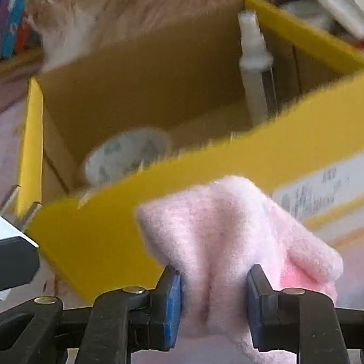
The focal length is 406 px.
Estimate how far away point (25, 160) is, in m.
0.26
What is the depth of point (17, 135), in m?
0.55
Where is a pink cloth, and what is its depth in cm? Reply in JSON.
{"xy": [235, 234], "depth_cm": 14.1}
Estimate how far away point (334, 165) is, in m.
0.27
